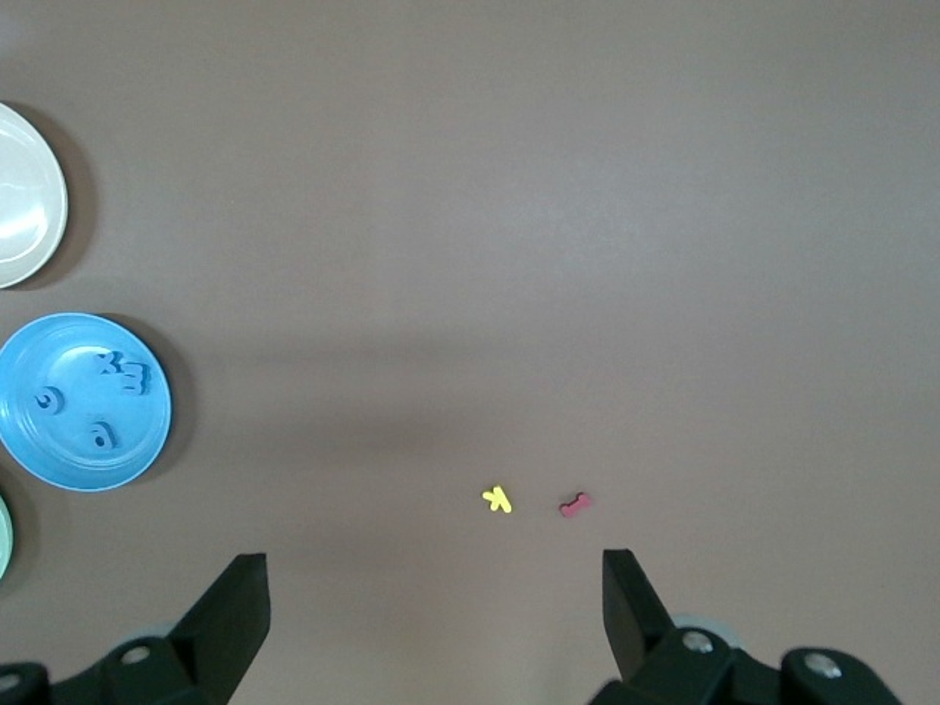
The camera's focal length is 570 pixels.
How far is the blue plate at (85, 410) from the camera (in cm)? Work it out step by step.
Actual size ≈ 19.7 cm
Edge pixels: (85, 315), (85, 491)
Apparent size = 491 - 315 = 176 px
Distance = focal length · actual size / apparent size = 570 · 19.7 / 176 = 63.8 cm
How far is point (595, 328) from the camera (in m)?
0.61
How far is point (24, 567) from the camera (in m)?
0.67
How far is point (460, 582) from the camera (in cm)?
65.7
